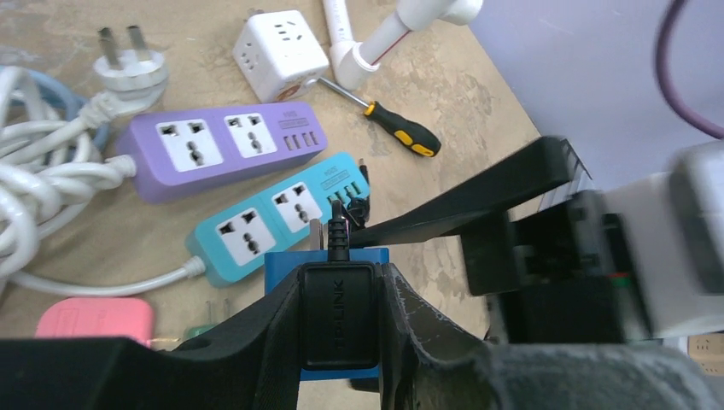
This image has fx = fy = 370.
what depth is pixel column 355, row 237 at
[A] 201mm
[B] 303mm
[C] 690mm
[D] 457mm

[A]

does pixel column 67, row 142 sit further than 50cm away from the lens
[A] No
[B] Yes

[A]

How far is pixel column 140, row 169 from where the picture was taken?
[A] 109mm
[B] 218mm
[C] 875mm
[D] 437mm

[B]

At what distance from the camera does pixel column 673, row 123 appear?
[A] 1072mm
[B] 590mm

[B]

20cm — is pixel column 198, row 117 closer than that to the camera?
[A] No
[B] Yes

[A]

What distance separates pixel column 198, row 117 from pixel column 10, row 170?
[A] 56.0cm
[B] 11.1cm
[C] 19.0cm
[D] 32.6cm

[B]

